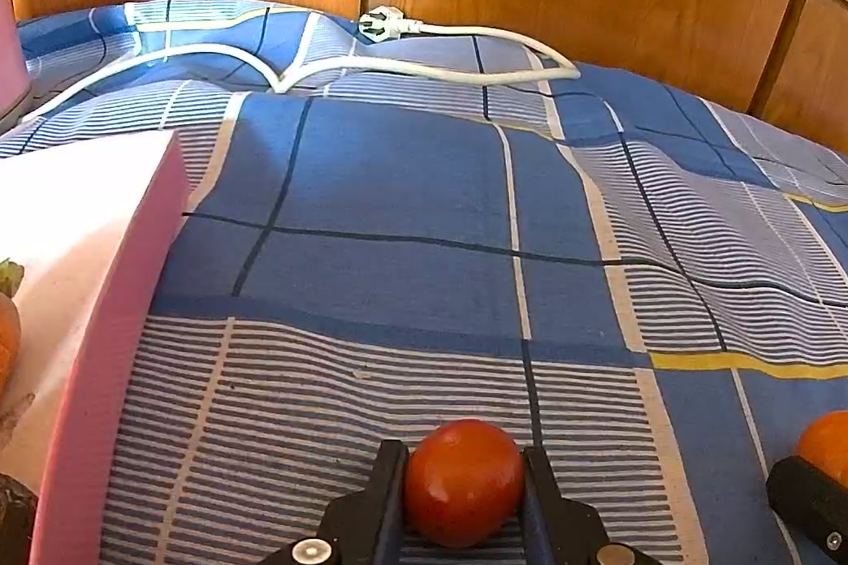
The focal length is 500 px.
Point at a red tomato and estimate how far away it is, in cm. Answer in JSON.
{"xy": [464, 475], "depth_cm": 10.1}
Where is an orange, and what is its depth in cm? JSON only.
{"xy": [838, 442], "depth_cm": 11.6}
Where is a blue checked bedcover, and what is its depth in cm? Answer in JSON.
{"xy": [613, 266], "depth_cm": 19.1}
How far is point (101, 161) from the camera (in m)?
0.148
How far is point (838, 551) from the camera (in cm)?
9.1
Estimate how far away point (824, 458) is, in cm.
11.7
